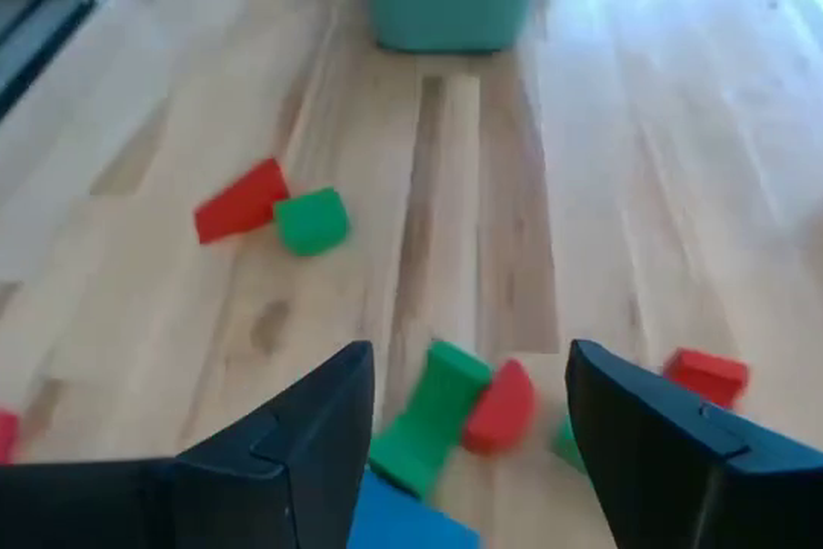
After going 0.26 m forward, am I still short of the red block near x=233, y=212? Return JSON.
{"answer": false}

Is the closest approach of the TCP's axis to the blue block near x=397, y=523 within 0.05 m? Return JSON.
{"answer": false}

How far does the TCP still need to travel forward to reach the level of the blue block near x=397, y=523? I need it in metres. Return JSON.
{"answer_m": 0.06}

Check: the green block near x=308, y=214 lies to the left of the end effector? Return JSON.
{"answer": true}

